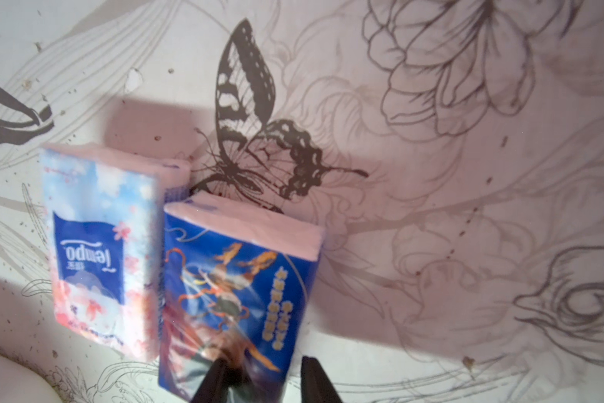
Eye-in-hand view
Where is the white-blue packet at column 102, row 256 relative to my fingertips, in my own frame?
Left: 60 millimeters, up: 36 millimeters and forward: 17 millimeters.

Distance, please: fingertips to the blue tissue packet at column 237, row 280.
40 millimeters.

